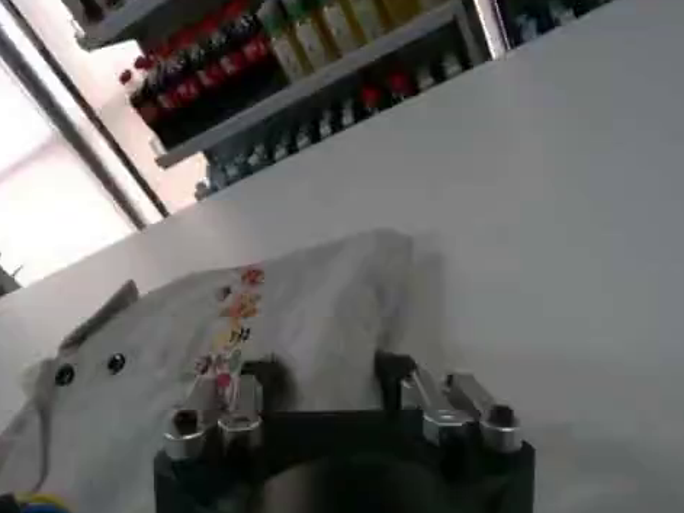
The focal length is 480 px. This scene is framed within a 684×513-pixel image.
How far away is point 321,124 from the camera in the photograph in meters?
1.355

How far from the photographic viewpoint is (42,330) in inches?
19.75

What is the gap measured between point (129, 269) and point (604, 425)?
18.95 inches

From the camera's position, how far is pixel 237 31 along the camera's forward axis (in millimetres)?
1192

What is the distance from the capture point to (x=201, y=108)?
1.317 metres

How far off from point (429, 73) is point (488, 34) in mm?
234

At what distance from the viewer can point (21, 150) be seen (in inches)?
82.68

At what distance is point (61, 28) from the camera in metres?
1.796

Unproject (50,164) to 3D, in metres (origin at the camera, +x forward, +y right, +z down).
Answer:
(2.128, -1.337, -0.419)

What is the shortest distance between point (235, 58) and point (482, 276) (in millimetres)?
1151

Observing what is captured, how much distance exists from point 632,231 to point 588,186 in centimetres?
4.8

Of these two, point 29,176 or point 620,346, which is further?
point 29,176

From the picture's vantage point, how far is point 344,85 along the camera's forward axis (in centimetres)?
142.8

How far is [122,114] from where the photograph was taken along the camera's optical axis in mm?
1967

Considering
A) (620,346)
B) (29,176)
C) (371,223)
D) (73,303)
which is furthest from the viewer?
(29,176)

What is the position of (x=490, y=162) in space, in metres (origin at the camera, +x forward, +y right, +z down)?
(0.336, 0.101, -0.064)

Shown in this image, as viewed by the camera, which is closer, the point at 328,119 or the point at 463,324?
the point at 463,324

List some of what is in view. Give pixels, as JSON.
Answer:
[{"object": "T-shirt", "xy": [283, 318]}]
